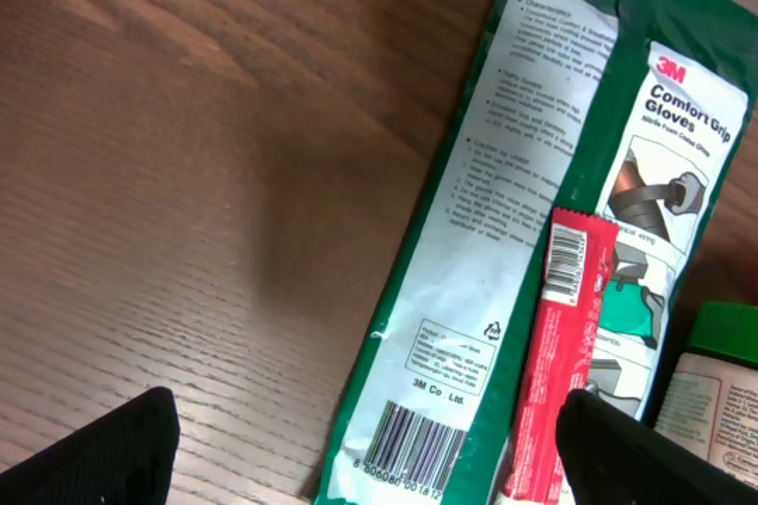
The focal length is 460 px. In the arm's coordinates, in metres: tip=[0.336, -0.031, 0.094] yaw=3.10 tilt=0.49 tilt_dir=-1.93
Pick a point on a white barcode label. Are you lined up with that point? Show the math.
White barcode label: at (567, 239)
Going straight down, the gripper lands at: (323, 331)
Offset right in the image: about 0.102 m
Offset up in the image: about 0.041 m
Image right, in the arm's axes = (cos(yaw), sin(yaw)) = (cos(3.10), sin(3.10)) = (-0.999, 0.042)
Image up, in the arm's axes = (-sin(yaw), cos(yaw)) = (-0.042, -0.999)
Move = offset right * image right + offset up * image up = 0.102 * (-0.999, 0.042) + 0.041 * (-0.042, -0.999) = (-0.104, -0.037) m
New position = tip + move = (0.336, -0.031) + (-0.104, -0.037) = (0.232, -0.068) m
Distance to move = sqrt((-0.104)^2 + (-0.037)^2) = 0.110 m
Lined up (within 0.02 m)? 0.110 >= 0.02, so no
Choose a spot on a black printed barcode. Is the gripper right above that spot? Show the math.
Black printed barcode: at (414, 446)
Going straight down, the gripper lands at: (323, 331)
Offset right in the image: about 0.038 m
Offset up in the image: about -0.046 m
Image right, in the arm's axes = (cos(yaw), sin(yaw)) = (cos(3.10), sin(3.10)) = (-0.999, 0.042)
Image up, in the arm's axes = (-sin(yaw), cos(yaw)) = (-0.042, -0.999)
Move = offset right * image right + offset up * image up = 0.038 * (-0.999, 0.042) + (-0.046) * (-0.042, -0.999) = (-0.036, 0.048) m
New position = tip + move = (0.336, -0.031) + (-0.036, 0.048) = (0.300, 0.017) m
Distance to move = sqrt((-0.036)^2 + 0.048^2) = 0.060 m
Lined up (within 0.02 m)? 0.060 >= 0.02, so no
